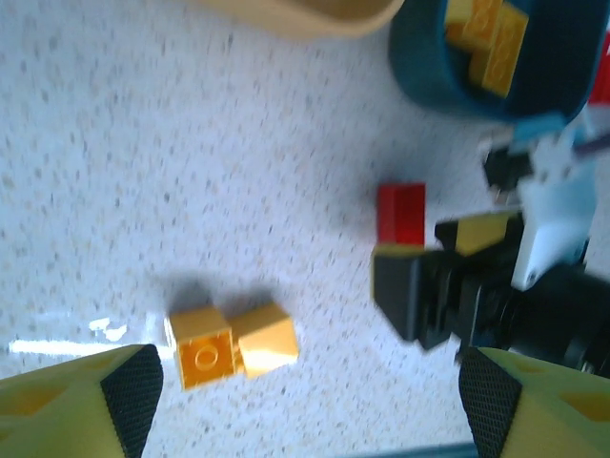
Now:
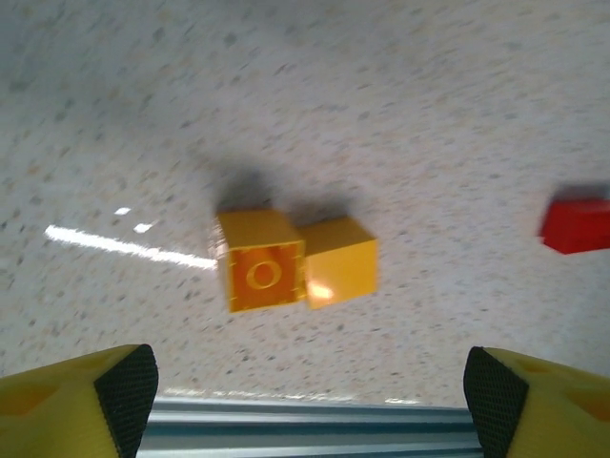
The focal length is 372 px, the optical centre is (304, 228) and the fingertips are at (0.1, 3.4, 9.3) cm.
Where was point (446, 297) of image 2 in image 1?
[368, 351]
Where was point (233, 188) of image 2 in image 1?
[180, 295]
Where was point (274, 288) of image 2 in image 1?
[216, 367]
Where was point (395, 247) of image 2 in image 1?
[315, 318]
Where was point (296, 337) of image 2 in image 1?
[247, 404]
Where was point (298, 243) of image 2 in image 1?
[228, 330]
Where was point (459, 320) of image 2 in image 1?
[385, 368]
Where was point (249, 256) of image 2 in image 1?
[193, 345]
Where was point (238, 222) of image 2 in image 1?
[184, 320]
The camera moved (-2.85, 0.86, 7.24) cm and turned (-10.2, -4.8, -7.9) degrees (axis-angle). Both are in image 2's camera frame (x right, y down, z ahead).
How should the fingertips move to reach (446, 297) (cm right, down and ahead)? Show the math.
In image 1: (368, 351)
Lens distortion: small
Without the rotation = (368, 351) rotated by (10.2, 4.8, 7.9) degrees = (384, 292)
Disparity in x = 384 − 446 = -62 px
Pixels from centre = 384 − 304 = 80 px
Depth = (focal length × move right − pixels from centre × move ahead) ÷ disparity = (372 × (-2.85) − 80 × 7.24) ÷ (-62) = (-1060.2 − 579.2) ÷ (-62) = -1639.4 ÷ (-62) = 26.4 cm
Right of the camera = (x − centre x) × depth ÷ focal length = (446 − 304) × 26.4 ÷ 372 = 10.1 cm
Down from the camera = (y − centre y) × depth ÷ focal length = (297 − 228) × 26.4 ÷ 372 = 4.9 cm
From the fingertips = (right, down, depth) − fingertips = (10.1, 4.9, 26.4) − (0.1, 3.4, 9.3) = (10.0, 1.5, 17.1) cm
Between the fingers? no
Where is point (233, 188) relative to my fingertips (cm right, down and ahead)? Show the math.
In image 1: (180, 295)
Lens distortion: small
Without the rotation = (180, 295) rotated by (10.2, 4.8, 7.9) degrees = (212, 213)
Disparity in y = 213 − 188 = 25 px
Pixels from centre = 213 − 228 = -15 px
Depth = (focal length × move down − pixels from centre × move ahead) ÷ disparity = (372 × 0.86 − (-15) × 7.24) ÷ 25 = (319.92 − (-108.6)) ÷ 25 = 428.52 ÷ 25 = 17.1 cm
Right of the camera = (x − centre x) × depth ÷ focal length = (233 − 304) × 17.1 ÷ 372 = -3.3 cm
Down from the camera = (y − centre y) × depth ÷ focal length = (188 − 228) × 17.1 ÷ 372 = -1.8 cm
From the fingertips = (right, down, depth) − fingertips = (-3.3, -1.8, 17.1) − (0.1, 3.4, 9.3) = (-3.4, -5.2, 7.8) cm
Between the fingers? no
